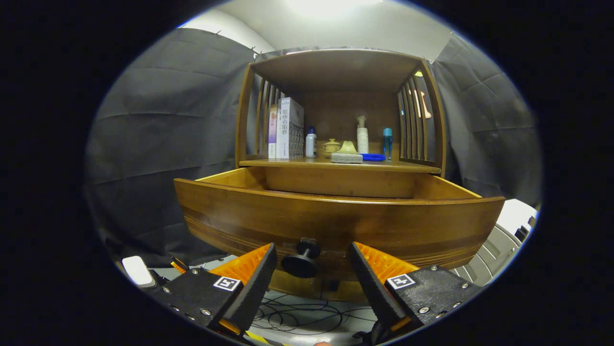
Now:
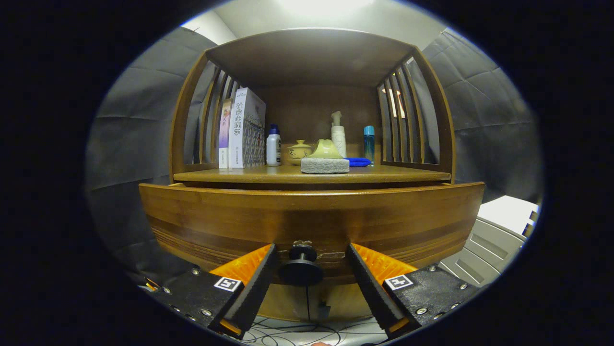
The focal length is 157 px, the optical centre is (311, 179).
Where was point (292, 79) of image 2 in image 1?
[324, 87]
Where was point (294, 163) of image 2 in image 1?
[327, 156]
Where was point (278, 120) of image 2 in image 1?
[315, 121]
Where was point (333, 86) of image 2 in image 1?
[359, 92]
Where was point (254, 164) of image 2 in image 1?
[296, 156]
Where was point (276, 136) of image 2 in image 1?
[313, 135]
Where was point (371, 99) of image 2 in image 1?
[392, 104]
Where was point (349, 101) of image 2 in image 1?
[373, 106]
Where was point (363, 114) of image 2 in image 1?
[384, 117]
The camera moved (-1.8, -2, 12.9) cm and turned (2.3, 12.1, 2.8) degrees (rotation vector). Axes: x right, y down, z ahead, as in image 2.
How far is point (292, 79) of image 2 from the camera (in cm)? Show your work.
Same point in image 1: (324, 87)
Lens distortion: too large to triangulate
Depth ≈ 45.0 cm
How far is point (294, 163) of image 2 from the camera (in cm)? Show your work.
Same point in image 1: (327, 156)
Lens distortion: small
With the camera's turn undone = (327, 156) rotated by (-2.3, -12.1, -2.8) degrees = (293, 162)
Parallax in x = 293 − 294 = -1 px, too small to triangulate
Depth ≈ 42.6 cm
